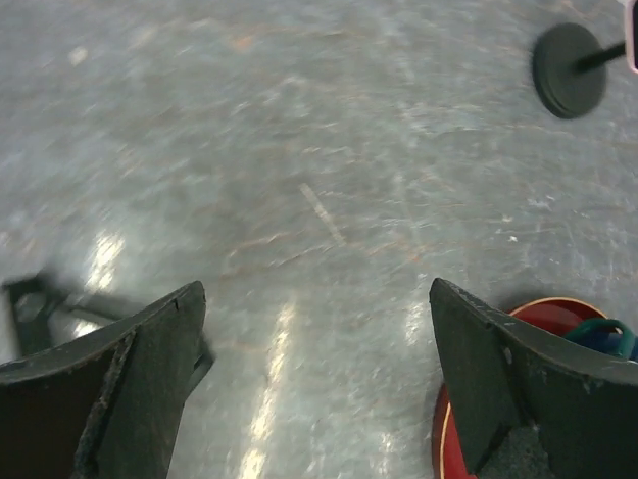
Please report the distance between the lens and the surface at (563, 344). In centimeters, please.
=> 8.9 cm
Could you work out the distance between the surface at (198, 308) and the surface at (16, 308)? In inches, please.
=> 9.0 in
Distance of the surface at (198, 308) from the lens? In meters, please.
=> 0.143 m
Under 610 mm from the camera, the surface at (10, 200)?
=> Yep
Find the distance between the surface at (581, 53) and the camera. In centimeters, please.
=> 47.0 cm
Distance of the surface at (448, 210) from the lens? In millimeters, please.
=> 421 mm
